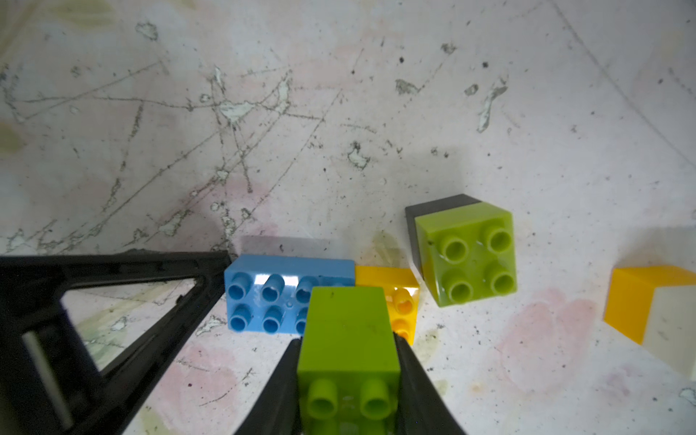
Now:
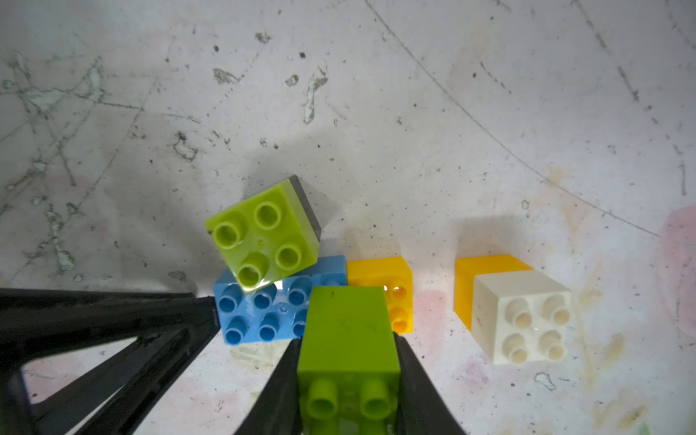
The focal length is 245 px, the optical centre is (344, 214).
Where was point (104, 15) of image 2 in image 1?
[300, 31]
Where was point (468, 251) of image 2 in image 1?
[626, 260]
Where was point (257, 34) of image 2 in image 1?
[443, 45]
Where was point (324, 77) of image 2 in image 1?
[504, 86]
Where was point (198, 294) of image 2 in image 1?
hidden
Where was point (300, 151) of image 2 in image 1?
[469, 160]
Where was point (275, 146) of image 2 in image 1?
[446, 154]
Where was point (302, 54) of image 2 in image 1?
[485, 64]
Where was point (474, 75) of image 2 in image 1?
[660, 81]
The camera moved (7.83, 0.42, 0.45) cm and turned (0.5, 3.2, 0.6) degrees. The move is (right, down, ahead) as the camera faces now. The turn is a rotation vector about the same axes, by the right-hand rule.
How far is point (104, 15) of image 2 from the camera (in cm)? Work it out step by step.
Same point in image 1: (300, 31)
Lens distortion: small, but non-square pixels can throw off triangulation
Depth ~ 10.7 cm
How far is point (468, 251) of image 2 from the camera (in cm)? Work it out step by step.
Same point in image 1: (626, 260)
Lens distortion: small
Without the rotation = (626, 260) rotated by (-0.5, -3.2, -0.6) degrees = (597, 257)
Parallax in x = 597 - 468 = 129 px
Pixels from centre = 597 - 344 = 253 px
Depth = (focal length * move right - pixels from centre * move ahead) / parallax = (245 * 7.83 - 253 * 0.45) / 129 = (1918.35 - 113.85) / 129 = 1804.5 / 129 = 14.0 cm
